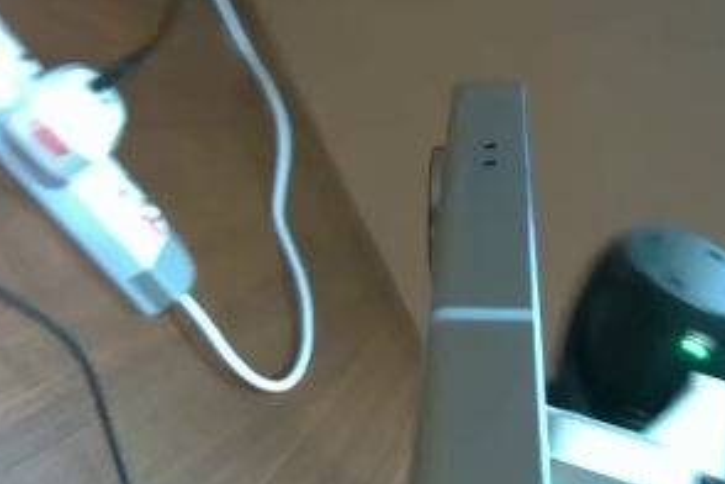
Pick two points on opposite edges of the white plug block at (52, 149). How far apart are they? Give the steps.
Real span ~ 7.3 cm
Edges: (18, 182), (113, 92)
Span in the image = sqrt((113 - 18)**2 + (182 - 92)**2) = 131 px
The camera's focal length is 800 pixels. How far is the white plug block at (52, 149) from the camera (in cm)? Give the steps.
Depth = focal length * real span / span in the image = 800 * 7.3 / 131 = 44.6 cm
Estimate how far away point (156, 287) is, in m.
0.497
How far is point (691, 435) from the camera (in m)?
0.203
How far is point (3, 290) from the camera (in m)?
0.406
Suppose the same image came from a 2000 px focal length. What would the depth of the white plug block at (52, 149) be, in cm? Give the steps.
Depth = focal length * real span / span in the image = 2000 * 7.3 / 131 = 111.5 cm
